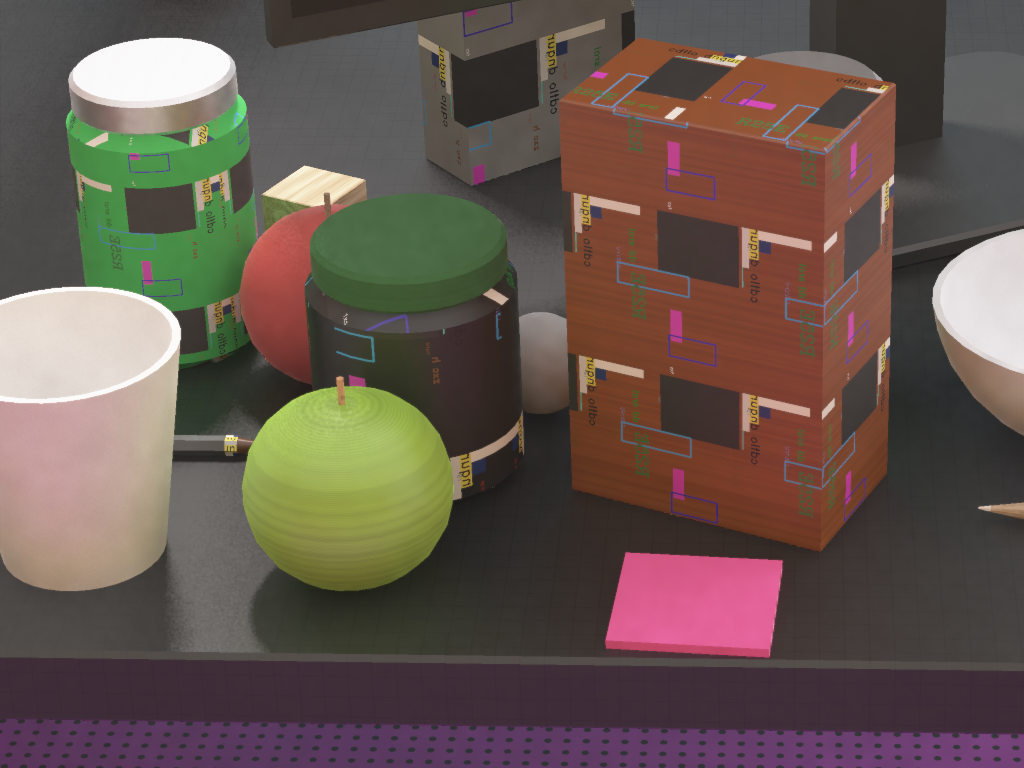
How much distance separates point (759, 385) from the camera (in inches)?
43.50

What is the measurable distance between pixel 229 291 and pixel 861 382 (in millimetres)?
274

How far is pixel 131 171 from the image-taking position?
3.987 feet

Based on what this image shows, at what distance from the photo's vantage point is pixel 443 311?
112.3 cm

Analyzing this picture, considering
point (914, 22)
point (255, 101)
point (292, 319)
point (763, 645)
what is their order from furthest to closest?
point (255, 101) > point (914, 22) > point (292, 319) > point (763, 645)

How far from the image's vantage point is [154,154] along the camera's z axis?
47.68 inches

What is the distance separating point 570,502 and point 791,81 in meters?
0.182

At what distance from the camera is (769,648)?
1.068 meters

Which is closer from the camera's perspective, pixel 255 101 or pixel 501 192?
pixel 501 192

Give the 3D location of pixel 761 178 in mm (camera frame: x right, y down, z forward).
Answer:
(86, -70, 1065)

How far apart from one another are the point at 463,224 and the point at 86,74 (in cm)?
18.2

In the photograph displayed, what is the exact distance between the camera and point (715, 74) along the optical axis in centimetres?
110.5

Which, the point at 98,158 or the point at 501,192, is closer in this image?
the point at 98,158

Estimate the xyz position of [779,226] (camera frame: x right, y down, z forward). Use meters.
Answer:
(0.092, -0.054, 1.070)

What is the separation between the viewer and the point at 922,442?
46.91 inches

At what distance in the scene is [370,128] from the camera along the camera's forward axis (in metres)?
1.464

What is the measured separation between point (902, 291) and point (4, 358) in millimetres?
385

